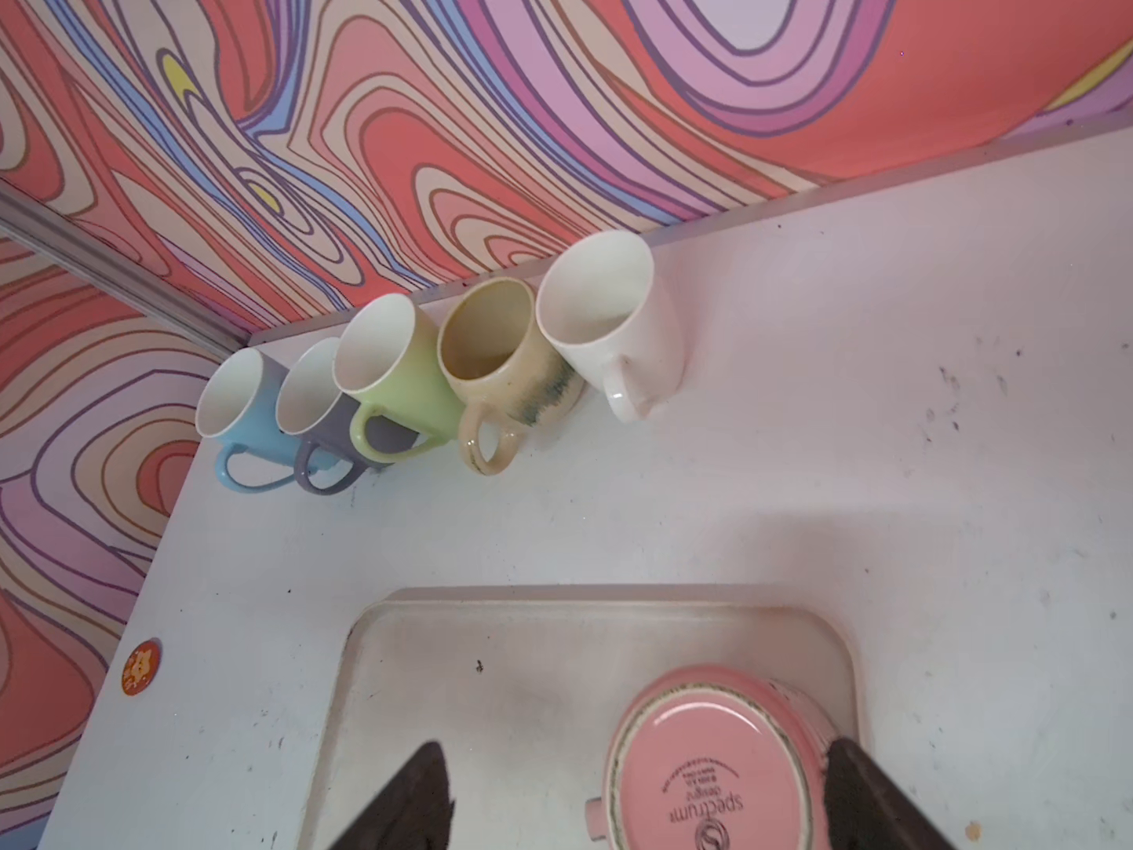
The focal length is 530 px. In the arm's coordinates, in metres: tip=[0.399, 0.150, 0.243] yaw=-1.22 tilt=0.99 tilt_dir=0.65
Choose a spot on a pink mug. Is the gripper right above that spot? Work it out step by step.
Pink mug: pixel (711, 807)
Where the gripper would land: (750, 758)
Gap right in the image ≈ -0.016 m
Gap up in the image ≈ -0.015 m
Image right, in the arm's axes = (cos(yaw), sin(yaw)) = (cos(-1.22), sin(-1.22)) = (0.344, -0.939)
Image up, in the arm's axes = (-sin(yaw), cos(yaw)) = (0.939, 0.344)
Move = gap right × image right + gap up × image up = -0.016 × (0.344, -0.939) + (-0.015) × (0.939, 0.344) = (-0.020, 0.010) m
Target = tip + move = (0.399, 0.150) + (-0.020, 0.010) = (0.379, 0.160) m
Distance to move = √((-0.020)² + 0.010²) = 0.022 m
Lined up (within 0.02 m)? 0.022 ≥ 0.02, so no
